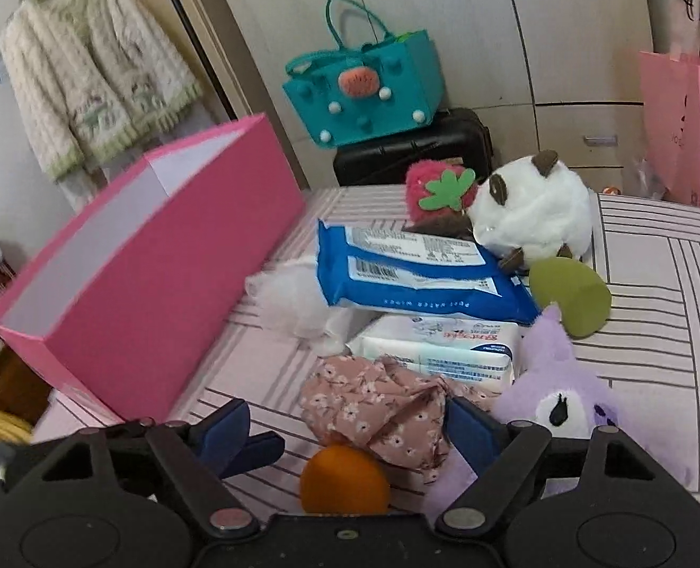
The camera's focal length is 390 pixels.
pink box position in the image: (151, 278)
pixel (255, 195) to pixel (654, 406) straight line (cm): 34
